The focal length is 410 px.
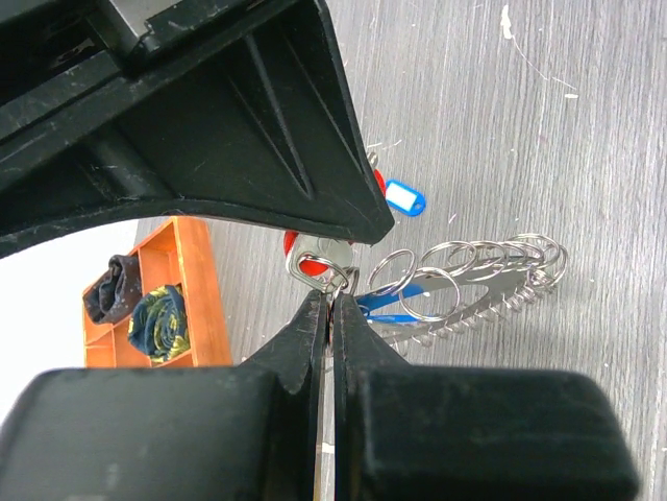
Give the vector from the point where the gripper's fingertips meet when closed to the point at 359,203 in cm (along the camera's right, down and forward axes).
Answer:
(1.0, -3.3, -1.6)

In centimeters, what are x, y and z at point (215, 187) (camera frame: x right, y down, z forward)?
(-2.9, -1.6, 10.0)

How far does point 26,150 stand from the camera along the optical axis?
0.067 m

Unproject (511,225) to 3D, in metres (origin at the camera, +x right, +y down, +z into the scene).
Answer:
(0.137, -0.020, 0.315)

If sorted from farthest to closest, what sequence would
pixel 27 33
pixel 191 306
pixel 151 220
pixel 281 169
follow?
pixel 151 220, pixel 191 306, pixel 281 169, pixel 27 33

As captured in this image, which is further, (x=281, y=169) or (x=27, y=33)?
(x=281, y=169)

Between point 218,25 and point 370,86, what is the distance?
36.2 centimetres

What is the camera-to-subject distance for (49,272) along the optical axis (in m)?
0.600

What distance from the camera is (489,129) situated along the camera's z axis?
337mm

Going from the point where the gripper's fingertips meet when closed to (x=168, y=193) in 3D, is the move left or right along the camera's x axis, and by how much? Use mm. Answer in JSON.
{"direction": "left", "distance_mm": 33}

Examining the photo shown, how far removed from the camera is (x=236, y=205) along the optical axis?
0.338 ft

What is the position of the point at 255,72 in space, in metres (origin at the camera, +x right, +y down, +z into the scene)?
(-0.019, -0.043, 0.097)

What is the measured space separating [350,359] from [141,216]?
0.170 feet

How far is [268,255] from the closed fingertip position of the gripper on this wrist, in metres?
0.328

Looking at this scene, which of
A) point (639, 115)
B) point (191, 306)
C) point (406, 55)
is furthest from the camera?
point (191, 306)

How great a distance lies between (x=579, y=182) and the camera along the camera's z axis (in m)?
0.291

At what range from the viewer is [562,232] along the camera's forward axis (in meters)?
0.293

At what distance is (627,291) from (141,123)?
0.298 m

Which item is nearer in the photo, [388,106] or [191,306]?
[388,106]

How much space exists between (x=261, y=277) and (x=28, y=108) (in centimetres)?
41.0

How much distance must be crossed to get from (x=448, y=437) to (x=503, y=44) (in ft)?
1.266

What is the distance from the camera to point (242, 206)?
10.4 cm

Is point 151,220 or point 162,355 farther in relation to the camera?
point 151,220

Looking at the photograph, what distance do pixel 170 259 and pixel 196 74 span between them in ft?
1.716

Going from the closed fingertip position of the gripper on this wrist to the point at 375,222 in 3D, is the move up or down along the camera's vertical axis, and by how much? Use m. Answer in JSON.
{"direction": "up", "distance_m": 0.027}

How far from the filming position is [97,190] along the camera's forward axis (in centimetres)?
8.4

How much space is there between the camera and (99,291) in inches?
22.08
